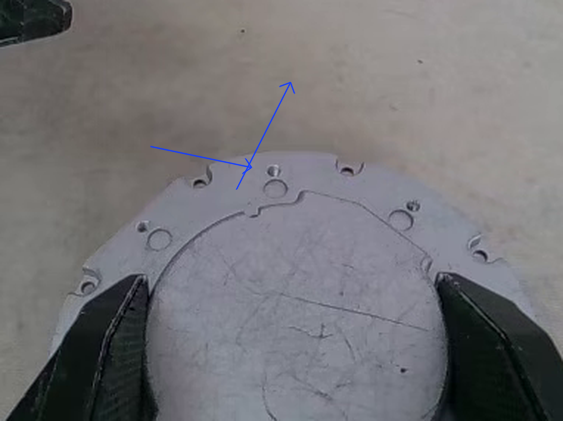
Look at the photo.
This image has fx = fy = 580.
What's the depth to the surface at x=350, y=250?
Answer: The surface at x=350, y=250 is at a depth of 108 mm.
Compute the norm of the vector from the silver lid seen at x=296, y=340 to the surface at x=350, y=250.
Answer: The straight-line distance between the silver lid seen at x=296, y=340 and the surface at x=350, y=250 is 20 mm.
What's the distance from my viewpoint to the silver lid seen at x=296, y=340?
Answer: The camera sees the silver lid seen at x=296, y=340 at a depth of 98 mm.
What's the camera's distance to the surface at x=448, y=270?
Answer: The depth of the surface at x=448, y=270 is 107 mm.
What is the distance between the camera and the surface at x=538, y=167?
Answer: Looking through the camera, the surface at x=538, y=167 is about 154 mm away.
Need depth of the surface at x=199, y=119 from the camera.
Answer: The distance between the camera and the surface at x=199, y=119 comes out to 170 mm.
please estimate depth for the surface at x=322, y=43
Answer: The estimated depth of the surface at x=322, y=43 from the camera is 187 mm.
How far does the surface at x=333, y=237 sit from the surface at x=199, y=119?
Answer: The real-world distance between the surface at x=199, y=119 and the surface at x=333, y=237 is approximately 76 mm.
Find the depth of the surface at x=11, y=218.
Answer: The distance between the lens and the surface at x=11, y=218 is 153 mm.
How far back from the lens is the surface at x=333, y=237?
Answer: Seen from the camera, the surface at x=333, y=237 lies at a depth of 109 mm.
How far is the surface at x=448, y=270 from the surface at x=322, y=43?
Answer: The surface at x=448, y=270 and the surface at x=322, y=43 sit about 104 mm from each other.
